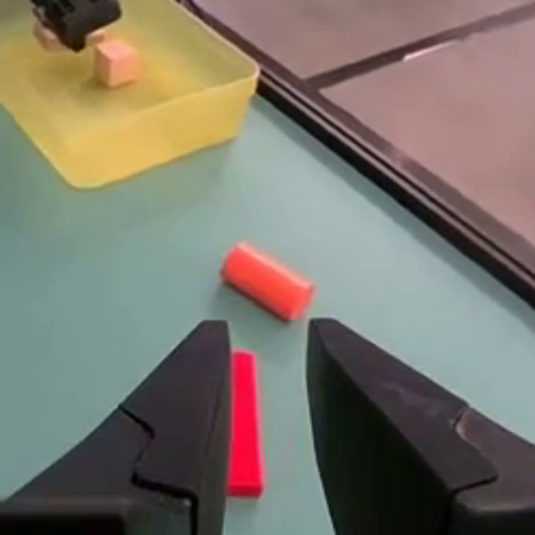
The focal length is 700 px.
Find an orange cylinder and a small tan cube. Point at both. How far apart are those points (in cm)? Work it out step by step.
Orange cylinder: pixel (256, 276), depth ~ 48.5 cm
Small tan cube: pixel (114, 52), depth ~ 65.0 cm
Gap in the image plane ~ 23.3 cm
Depth gap = 65.0 - 48.5 = 16.5 cm
Straight-line distance = sqrt(gap in the image plane**2 + depth gap**2) = sqrt(23.3**2 + 16.5**2) = 28.6 cm
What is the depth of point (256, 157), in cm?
61.5
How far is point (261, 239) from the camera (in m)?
0.543
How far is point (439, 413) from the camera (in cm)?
7.4
